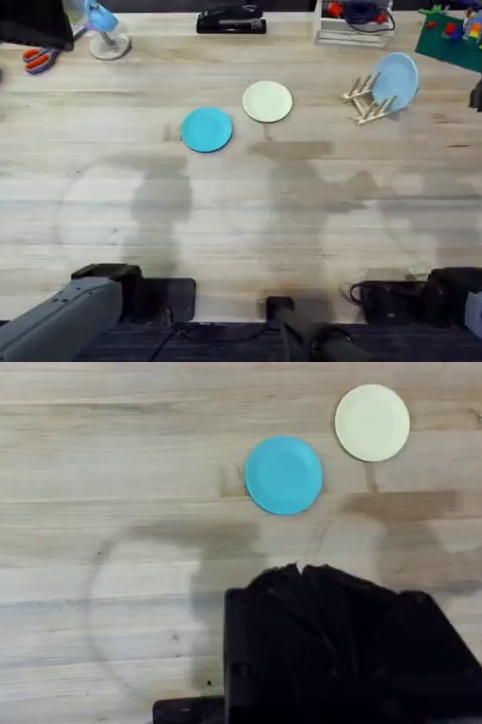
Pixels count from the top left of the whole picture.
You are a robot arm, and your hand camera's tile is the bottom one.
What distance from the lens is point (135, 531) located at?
20.30 inches

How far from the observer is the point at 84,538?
1.657 ft

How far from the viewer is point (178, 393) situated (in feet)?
1.73

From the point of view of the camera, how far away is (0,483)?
1.607 feet

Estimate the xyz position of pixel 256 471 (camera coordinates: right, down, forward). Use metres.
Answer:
(0.022, -0.104, 0.536)

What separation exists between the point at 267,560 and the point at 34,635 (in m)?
0.35

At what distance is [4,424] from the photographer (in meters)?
0.49

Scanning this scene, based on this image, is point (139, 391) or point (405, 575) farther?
point (405, 575)

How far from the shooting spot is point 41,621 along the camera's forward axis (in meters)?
0.49

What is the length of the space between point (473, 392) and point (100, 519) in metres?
0.60

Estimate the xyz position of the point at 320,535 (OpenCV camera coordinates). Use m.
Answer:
(0.118, -0.011, 0.554)

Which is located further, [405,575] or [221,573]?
[405,575]

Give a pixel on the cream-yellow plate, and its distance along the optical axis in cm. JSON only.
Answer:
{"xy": [372, 423], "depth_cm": 56.4}

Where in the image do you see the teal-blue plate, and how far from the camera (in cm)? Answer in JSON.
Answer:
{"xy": [283, 476], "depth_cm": 54.3}

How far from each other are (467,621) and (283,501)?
341mm

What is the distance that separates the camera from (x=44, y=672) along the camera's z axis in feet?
1.62

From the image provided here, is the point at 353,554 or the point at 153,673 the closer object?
the point at 153,673

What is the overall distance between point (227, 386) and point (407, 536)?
351mm

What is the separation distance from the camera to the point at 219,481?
1.752ft
